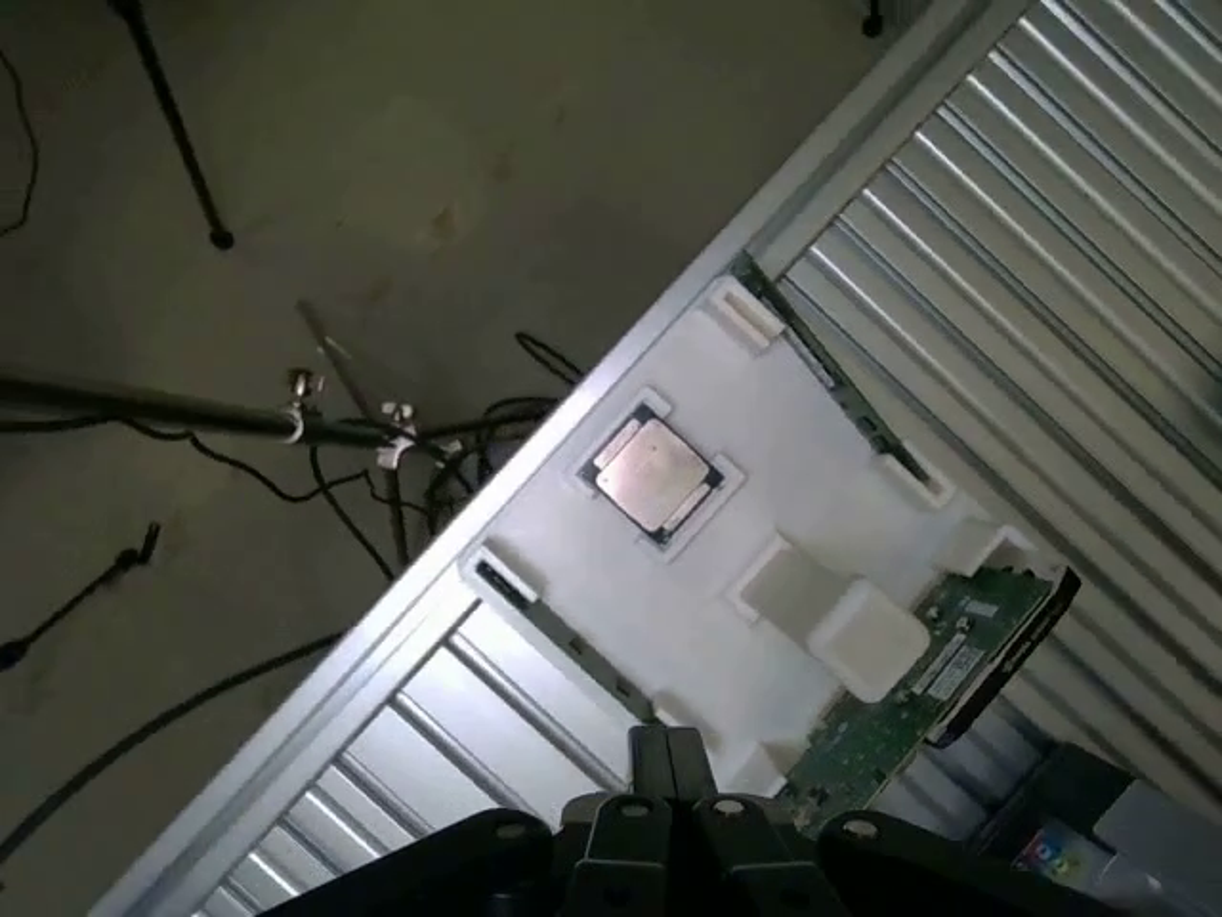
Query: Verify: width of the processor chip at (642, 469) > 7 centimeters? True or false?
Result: False
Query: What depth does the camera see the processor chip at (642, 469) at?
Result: Around 34.8 centimeters.
